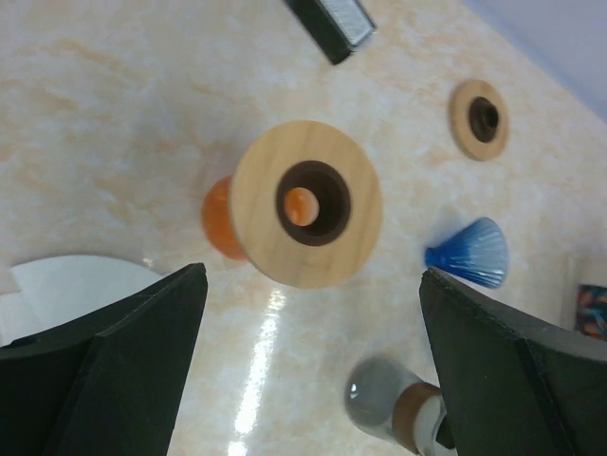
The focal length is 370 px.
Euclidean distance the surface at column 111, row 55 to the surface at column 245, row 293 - 26 cm
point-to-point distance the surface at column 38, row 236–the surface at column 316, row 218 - 23 cm
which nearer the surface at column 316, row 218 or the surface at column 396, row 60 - the surface at column 316, row 218
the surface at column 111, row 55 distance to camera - 34 cm
